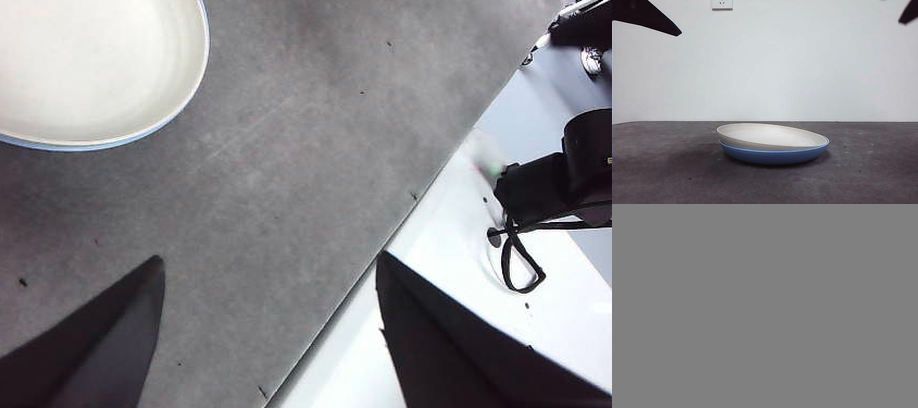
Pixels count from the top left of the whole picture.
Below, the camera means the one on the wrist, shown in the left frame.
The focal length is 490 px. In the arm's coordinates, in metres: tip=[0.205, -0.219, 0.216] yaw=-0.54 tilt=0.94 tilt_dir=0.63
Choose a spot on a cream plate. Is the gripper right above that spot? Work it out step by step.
Cream plate: at (48, 12)
Where the gripper would land: (109, 348)
Offset right in the image ≈ -0.071 m
Offset up in the image ≈ 0.190 m
Image right, in the arm's axes = (cos(yaw), sin(yaw)) = (cos(-0.54), sin(-0.54)) = (0.858, -0.514)
Image up, in the arm's axes = (-sin(yaw), cos(yaw)) = (0.514, 0.858)
Move = offset right × image right + offset up × image up = -0.071 × (0.858, -0.514) + 0.190 × (0.514, 0.858) = (0.037, 0.200) m
Target = tip + move = (0.205, -0.219) + (0.037, 0.200) = (0.242, -0.019) m
Distance to move = √(0.037² + 0.200²) = 0.203 m
Lined up (within 0.02 m)? 0.203 ≥ 0.02, so no
